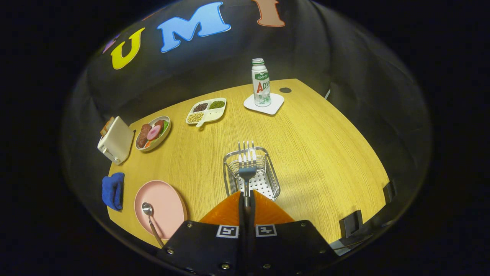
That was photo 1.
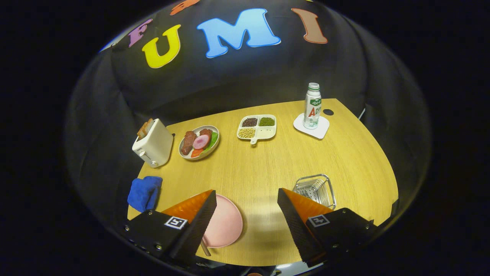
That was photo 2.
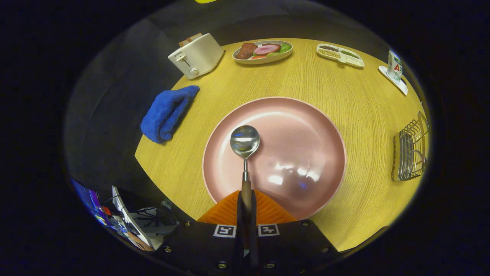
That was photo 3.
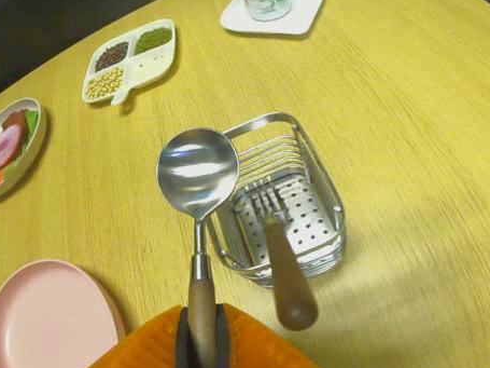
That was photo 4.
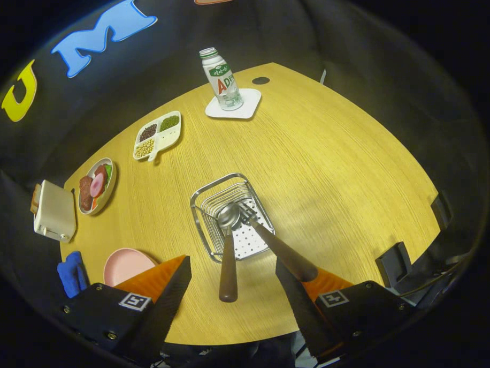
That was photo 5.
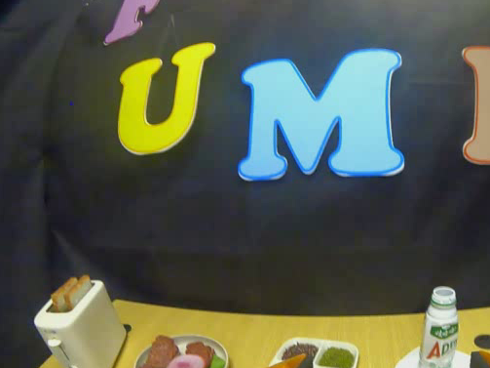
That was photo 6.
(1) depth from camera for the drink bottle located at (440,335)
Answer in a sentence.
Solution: Measured from the camera, the drink bottle located at (440,335) is 34 centimeters away.
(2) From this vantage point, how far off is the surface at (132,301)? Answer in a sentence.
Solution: The surface at (132,301) sits 86 centimeters from the camera.
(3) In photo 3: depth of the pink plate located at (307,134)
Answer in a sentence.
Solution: The pink plate located at (307,134) has a depth from the camera of 16 centimeters.
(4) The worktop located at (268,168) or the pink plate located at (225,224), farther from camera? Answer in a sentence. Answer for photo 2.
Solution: Given the worktop located at (268,168) and the pink plate located at (225,224), the farther one from the lens is the worktop.
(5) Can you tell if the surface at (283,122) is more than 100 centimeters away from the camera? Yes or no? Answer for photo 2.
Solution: no
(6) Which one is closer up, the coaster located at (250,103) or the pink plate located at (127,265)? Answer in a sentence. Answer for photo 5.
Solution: Looking at the coaster located at (250,103) and the pink plate located at (127,265), the camera sits closer to the pink plate.
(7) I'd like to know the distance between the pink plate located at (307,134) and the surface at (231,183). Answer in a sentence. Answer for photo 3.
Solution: Between the pink plate located at (307,134) and the surface at (231,183), the distance is 13 centimeters.
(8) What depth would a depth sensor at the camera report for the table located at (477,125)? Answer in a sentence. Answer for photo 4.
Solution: The table located at (477,125) sits 27 centimeters from the camera.
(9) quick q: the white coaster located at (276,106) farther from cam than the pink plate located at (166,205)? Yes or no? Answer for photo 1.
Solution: yes
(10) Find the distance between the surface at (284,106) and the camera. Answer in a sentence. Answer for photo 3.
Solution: The distance from the camera to the surface at (284,106) is 18 centimeters.
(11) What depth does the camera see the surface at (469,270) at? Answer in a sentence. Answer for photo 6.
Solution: The camera's distance to the surface at (469,270) comes out to 55 centimeters.
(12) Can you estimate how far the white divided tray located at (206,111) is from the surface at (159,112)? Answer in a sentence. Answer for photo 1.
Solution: The surface at (159,112) and the white divided tray located at (206,111) sit about 38 centimeters from each other.
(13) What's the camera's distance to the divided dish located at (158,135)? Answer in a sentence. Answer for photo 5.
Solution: The divided dish located at (158,135) lies at roughly 42 centimeters from the camera.
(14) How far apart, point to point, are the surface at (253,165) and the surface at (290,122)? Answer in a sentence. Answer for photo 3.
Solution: Going straight from the surface at (253,165) to the surface at (290,122) covers 9 centimeters.
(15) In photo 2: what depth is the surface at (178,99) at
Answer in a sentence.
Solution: Relative to the camera, the surface at (178,99) sits at a depth of 61 centimeters.
